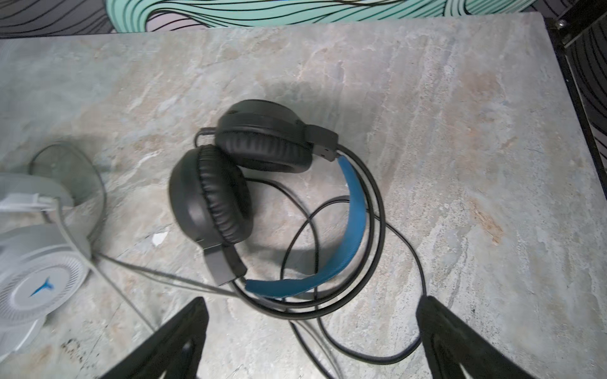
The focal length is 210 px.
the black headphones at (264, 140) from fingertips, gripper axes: 4.1 cm left; 3.6 cm up; 13.0 cm forward
